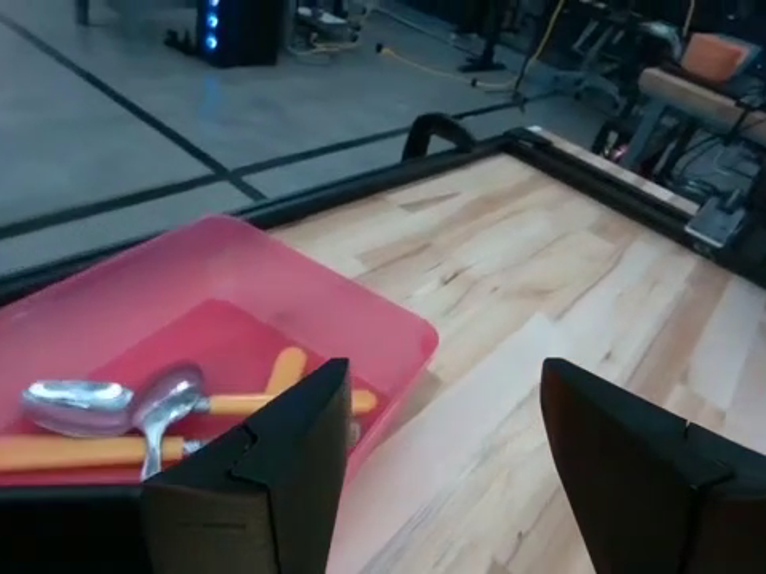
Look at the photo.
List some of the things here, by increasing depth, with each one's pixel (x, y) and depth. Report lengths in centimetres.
1. spoon with orange handle: [289, 365], 32.9 cm
2. orange container: [712, 58], 204.0 cm

